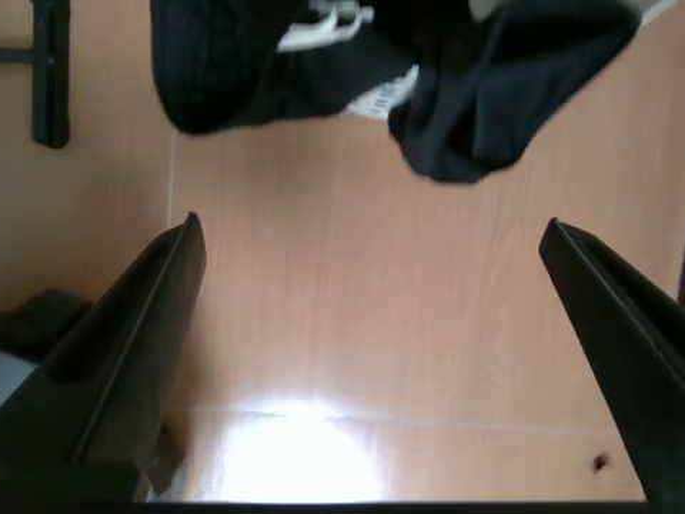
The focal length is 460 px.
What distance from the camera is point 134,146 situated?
70.0cm

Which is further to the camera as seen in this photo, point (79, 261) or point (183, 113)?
point (79, 261)

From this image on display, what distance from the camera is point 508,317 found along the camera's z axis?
74.8 centimetres

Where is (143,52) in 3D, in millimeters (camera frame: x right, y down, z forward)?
(-299, -308, 688)

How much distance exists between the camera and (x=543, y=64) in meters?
0.38

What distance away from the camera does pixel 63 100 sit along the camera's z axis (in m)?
0.67

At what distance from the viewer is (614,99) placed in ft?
2.38

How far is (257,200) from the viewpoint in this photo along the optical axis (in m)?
0.71

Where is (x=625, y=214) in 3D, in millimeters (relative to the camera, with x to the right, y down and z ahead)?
(455, -68, 742)

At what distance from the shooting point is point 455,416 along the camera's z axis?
75.7 cm

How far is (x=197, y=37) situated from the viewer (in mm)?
388

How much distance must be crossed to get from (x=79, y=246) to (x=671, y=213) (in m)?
0.94

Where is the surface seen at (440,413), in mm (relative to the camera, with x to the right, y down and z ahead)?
(159, 255, 756)

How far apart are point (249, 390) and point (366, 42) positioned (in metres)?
0.56

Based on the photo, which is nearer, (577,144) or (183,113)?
(183,113)

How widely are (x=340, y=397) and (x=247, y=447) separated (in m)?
0.17

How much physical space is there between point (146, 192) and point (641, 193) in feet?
2.56

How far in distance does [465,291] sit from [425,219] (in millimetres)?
133

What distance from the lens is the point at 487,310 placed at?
29.33 inches

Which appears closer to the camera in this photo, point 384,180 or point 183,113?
point 183,113
